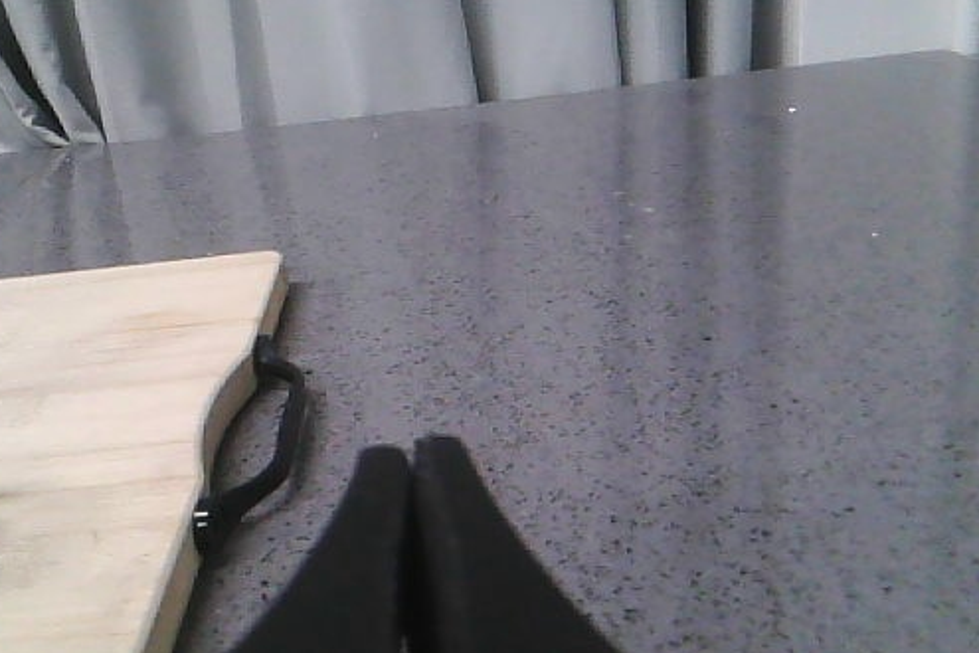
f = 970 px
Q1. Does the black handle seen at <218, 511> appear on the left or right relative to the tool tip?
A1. I'd say left.

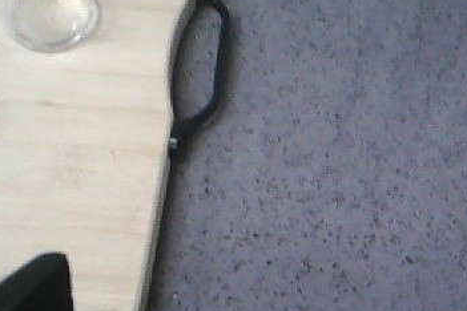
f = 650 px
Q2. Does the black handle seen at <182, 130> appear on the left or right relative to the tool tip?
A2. I'd say left.

